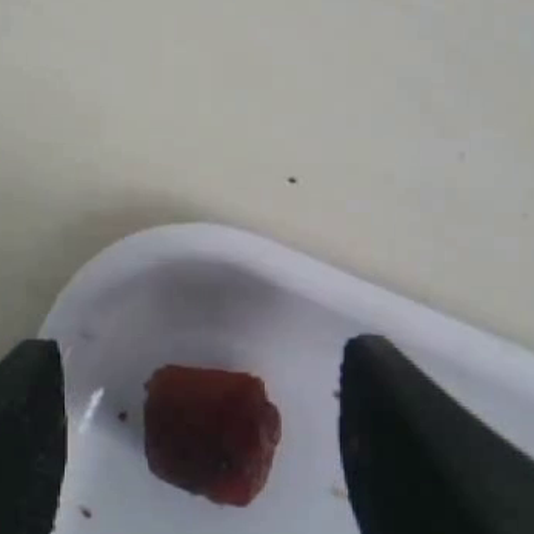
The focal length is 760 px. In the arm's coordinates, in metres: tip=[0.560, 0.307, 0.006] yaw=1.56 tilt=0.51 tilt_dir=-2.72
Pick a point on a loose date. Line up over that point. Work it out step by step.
Loose date: at (211, 434)
Going straight down, the gripper lands at: (217, 385)
Gap right in the image ~ -0.001 m
Gap up in the image ~ -0.007 m
Image right, in the arm's axes = (cos(yaw), sin(yaw)) = (cos(1.56), sin(1.56)) = (0.011, 1.000)
Image up, in the arm's axes = (-sin(yaw), cos(yaw)) = (-1.000, 0.011)
Move = gap right * image right + gap up * image up = -0.001 * (0.011, 1.000) + (-0.007) * (-1.000, 0.011) = (0.007, -0.001) m
Target = tip + move = (0.560, 0.307) + (0.007, -0.001) = (0.567, 0.306) m
Length of the move = sqrt(0.007**2 + (-0.001)**2) = 0.007 m
Lined up already (within 0.02 m)? 0.007 < 0.02, so yes
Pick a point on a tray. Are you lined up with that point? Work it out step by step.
Tray: at (170, 257)
Going straight down, the gripper lands at: (217, 385)
Gap right in the image ~ -0.012 m
Gap up in the image ~ 0.022 m
Image right, in the arm's axes = (cos(yaw), sin(yaw)) = (cos(1.56), sin(1.56)) = (0.011, 1.000)
Image up, in the arm's axes = (-sin(yaw), cos(yaw)) = (-1.000, 0.011)
Move = gap right * image right + gap up * image up = -0.012 * (0.011, 1.000) + 0.022 * (-1.000, 0.011) = (-0.022, -0.012) m
Target = tip + move = (0.560, 0.307) + (-0.022, -0.012) = (0.538, 0.295) m
Length of the move = sqrt((-0.022)**2 + (-0.012)**2) = 0.025 m
Lined up (within 0.02 m)? 0.025 >= 0.02, so no
